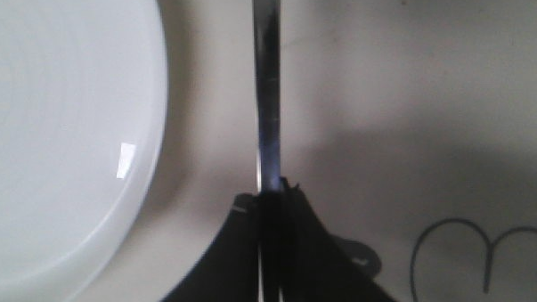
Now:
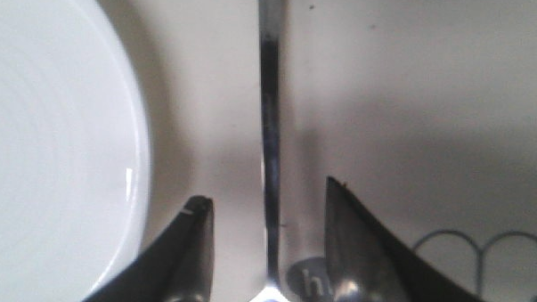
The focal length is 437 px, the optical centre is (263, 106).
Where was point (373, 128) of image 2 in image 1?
[394, 108]
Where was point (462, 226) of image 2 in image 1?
[474, 217]
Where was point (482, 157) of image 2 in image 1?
[502, 147]
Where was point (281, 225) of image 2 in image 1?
hidden
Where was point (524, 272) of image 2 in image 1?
[532, 269]
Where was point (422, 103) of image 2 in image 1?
[447, 87]
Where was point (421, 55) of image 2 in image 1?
[452, 37]
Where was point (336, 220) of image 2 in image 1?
on the gripper
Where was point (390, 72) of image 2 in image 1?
[418, 52]
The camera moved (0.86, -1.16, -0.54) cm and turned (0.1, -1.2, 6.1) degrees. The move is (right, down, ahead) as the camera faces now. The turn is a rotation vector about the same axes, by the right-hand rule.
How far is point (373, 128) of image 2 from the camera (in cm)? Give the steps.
In image 1: (394, 108)
Lens distortion: small
Corrected for the turn = (394, 108) rotated by (-0.1, 1.2, -6.1) degrees = (404, 94)
Disparity in y = 94 - 128 = -34 px
Pixels from centre = 94 - 106 = -12 px
Depth = (focal length * move down - pixels from centre * move ahead) / disparity = (437 * (-1.16) - (-12) * (-0.54)) / (-34) = (-506.92 - 6.48) / (-34) = -513.4 / (-34) = 15.1 cm
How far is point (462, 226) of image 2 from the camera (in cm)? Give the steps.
In image 1: (474, 217)
Lens distortion: small
Corrected for the turn = (474, 217) rotated by (-0.1, 1.2, -6.1) degrees = (496, 195)
Disparity in x = 496 - 462 = 34 px
Pixels from centre = 496 - 263 = 233 px
Depth = (focal length * move right - pixels from centre * move ahead) / disparity = (437 * 0.86 - 233 * (-0.54)) / 34 = (375.82 - (-125.82)) / 34 = 501.64 / 34 = 14.8 cm
